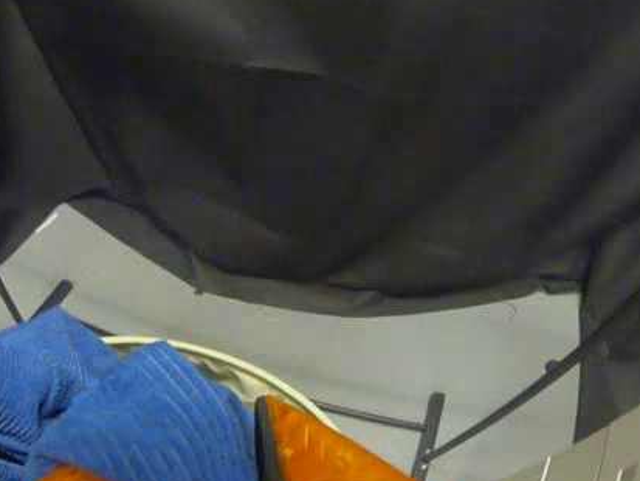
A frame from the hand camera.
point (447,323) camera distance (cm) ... 128.7
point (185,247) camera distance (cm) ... 116.4
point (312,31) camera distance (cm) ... 71.8
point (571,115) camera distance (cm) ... 81.9
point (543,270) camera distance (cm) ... 122.0
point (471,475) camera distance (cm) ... 104.3
